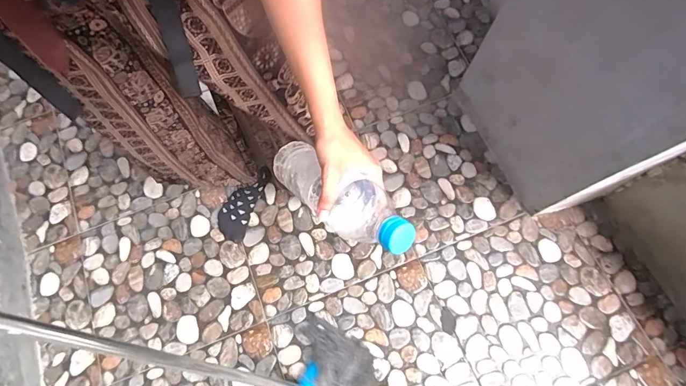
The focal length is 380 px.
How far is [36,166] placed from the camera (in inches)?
41.63

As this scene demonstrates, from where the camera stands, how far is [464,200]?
1.002 meters

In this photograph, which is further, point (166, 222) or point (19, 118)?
point (19, 118)

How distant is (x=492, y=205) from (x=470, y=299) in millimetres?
253

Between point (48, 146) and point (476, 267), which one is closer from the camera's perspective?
point (476, 267)

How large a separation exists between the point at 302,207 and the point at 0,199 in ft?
2.588

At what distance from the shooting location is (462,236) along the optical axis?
96.8 centimetres

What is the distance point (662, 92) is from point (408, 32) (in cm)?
79.2

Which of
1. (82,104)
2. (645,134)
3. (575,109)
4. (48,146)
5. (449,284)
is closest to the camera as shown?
(82,104)

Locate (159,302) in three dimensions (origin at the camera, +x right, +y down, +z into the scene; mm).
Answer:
(-441, 265, 914)

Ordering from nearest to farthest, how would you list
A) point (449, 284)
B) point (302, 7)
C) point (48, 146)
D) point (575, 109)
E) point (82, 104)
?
point (302, 7) → point (82, 104) → point (575, 109) → point (449, 284) → point (48, 146)

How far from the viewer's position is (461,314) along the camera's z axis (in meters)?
0.886

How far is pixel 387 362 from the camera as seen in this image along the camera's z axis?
84.8 centimetres

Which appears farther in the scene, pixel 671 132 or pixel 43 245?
pixel 43 245

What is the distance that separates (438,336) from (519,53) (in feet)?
2.144

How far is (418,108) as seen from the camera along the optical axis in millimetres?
1121

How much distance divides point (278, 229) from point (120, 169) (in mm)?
475

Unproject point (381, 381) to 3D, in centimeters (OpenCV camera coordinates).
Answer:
(8.4, 41.2, 82.9)

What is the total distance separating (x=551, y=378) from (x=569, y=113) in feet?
1.848

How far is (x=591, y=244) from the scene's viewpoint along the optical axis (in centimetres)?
93.5

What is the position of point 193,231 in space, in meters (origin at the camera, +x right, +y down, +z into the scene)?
(-0.384, 0.100, 0.982)

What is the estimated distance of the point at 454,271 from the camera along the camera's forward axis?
0.929 meters

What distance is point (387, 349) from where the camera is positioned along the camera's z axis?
860 mm
